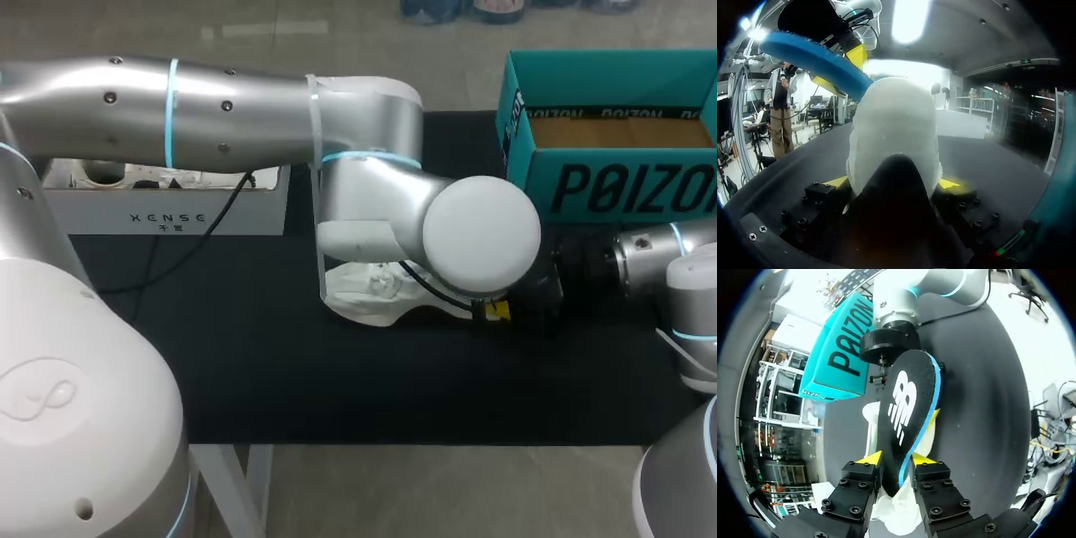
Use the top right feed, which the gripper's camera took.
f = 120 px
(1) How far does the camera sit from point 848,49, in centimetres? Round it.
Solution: Maybe 11 centimetres.
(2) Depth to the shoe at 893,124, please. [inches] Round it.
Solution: That's 3 inches.
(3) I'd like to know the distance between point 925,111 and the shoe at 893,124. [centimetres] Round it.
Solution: Close to 2 centimetres.
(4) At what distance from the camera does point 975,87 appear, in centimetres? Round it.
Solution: 375 centimetres.
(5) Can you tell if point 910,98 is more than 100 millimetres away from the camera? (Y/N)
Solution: N
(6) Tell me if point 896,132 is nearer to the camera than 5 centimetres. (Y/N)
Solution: N
